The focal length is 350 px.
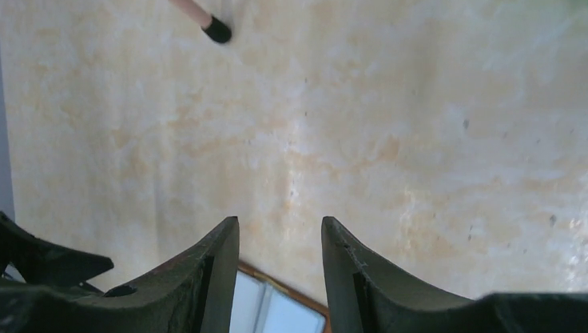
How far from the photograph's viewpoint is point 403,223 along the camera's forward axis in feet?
0.92

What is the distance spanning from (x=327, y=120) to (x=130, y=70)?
0.27 meters

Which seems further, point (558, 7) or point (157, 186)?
point (157, 186)

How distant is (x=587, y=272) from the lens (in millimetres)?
223

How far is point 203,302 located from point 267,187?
0.26 metres

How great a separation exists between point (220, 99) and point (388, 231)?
8.23 inches

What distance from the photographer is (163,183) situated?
0.42 m

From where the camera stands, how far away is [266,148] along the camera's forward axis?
1.101 feet

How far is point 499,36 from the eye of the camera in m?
0.23

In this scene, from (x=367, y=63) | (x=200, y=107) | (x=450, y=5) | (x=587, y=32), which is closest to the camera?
(x=587, y=32)

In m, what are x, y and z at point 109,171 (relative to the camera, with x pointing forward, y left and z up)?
(0.468, 0.254, -0.007)

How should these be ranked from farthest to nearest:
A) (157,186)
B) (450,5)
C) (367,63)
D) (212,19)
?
1. (157,186)
2. (212,19)
3. (367,63)
4. (450,5)

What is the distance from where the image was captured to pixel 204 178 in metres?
0.38

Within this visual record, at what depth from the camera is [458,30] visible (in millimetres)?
244

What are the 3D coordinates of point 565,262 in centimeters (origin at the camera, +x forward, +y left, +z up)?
(22.8, -18.1, -6.4)

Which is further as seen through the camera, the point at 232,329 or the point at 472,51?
the point at 232,329

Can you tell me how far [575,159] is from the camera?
0.22 metres

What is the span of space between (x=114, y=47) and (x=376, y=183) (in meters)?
0.37

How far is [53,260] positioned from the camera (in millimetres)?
345

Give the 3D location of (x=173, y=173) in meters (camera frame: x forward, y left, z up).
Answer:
(0.405, 0.142, -0.008)

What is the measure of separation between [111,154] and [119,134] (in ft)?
0.11

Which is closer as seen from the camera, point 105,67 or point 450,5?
point 450,5

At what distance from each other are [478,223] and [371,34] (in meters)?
0.17
